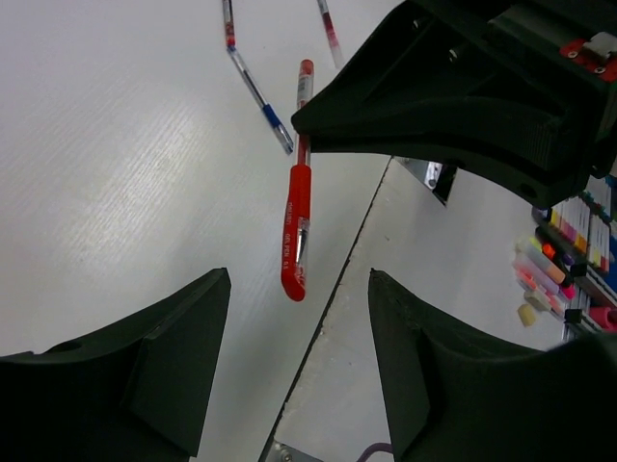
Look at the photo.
Q1. Can you tell me the distance from the gripper's fingers to the red pen seen at (296, 223)? Use cm.
A1. 2.6 centimeters

